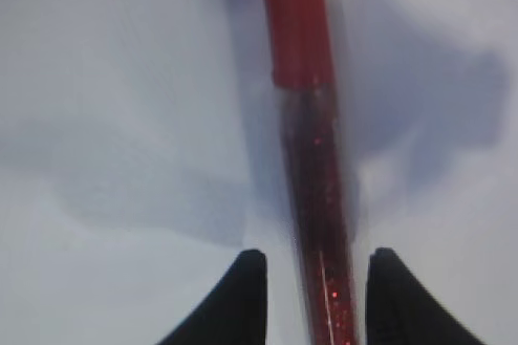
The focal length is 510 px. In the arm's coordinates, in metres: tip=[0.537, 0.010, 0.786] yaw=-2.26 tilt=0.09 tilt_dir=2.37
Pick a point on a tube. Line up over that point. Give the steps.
Tube: pixel (305, 155)
Spot straight below the gripper: (318, 247)
Offset right in the picture ≈ -0.003 m
Offset up in the picture ≈ 0.025 m
Picture right, in the arm's axes = (cos(yaw), sin(yaw)) = (cos(-2.26), sin(-2.26)) = (-0.636, -0.772)
Picture up, in the arm's axes = (-sin(yaw), cos(yaw)) = (0.772, -0.636)
Move = offset right · picture right + offset up · picture up = -0.003 · (-0.636, -0.772) + 0.025 · (0.772, -0.636) = (0.021, -0.014) m
Goal = tip + move = (0.537, 0.010) + (0.021, -0.014) = (0.558, -0.004) m
Distance to move = √(0.021² + (-0.014)²) = 0.025 m
Lined up before moving (within 0.02 m)? 0.025 ≥ 0.02, so no
